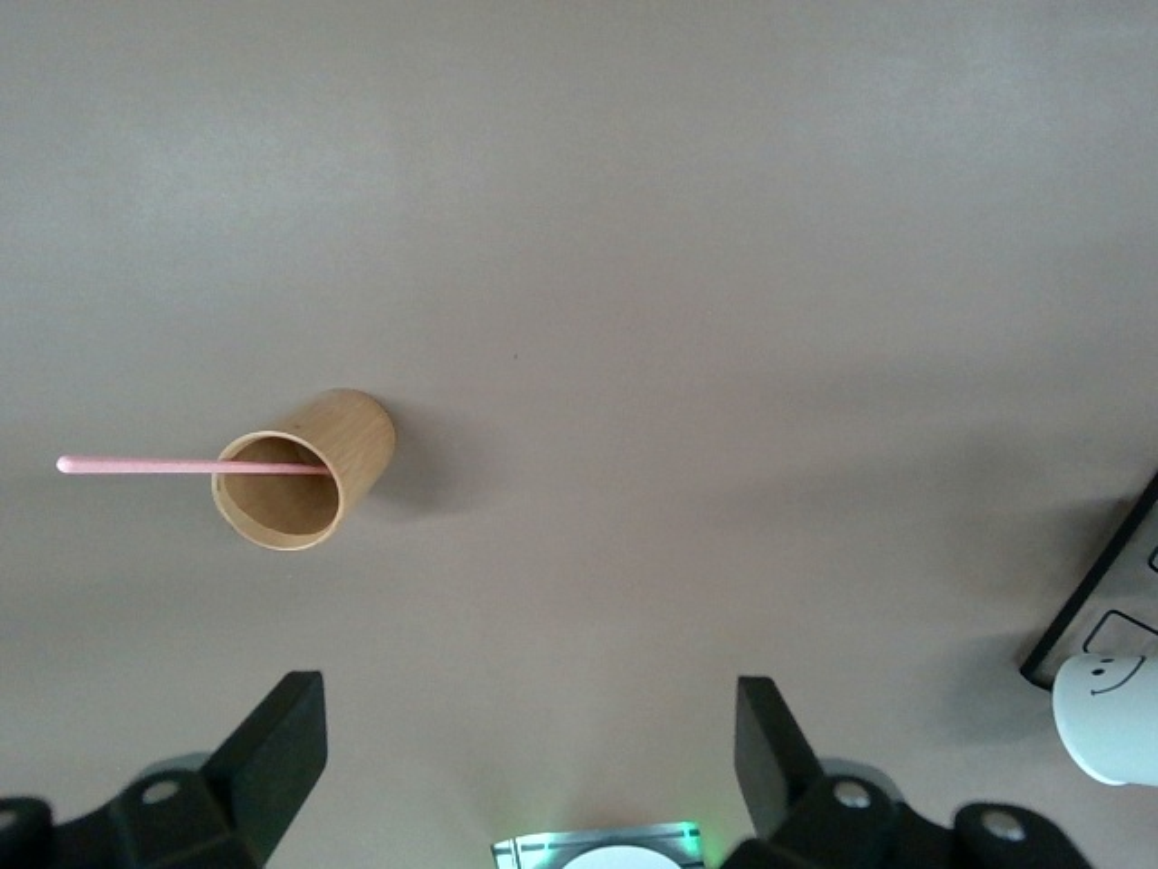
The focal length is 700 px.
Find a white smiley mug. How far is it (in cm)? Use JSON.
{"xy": [1104, 692], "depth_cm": 49.9}
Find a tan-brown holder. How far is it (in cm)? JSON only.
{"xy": [344, 433], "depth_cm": 47.0}
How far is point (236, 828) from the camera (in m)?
0.11
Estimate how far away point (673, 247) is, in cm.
51.3
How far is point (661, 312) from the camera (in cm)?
52.6
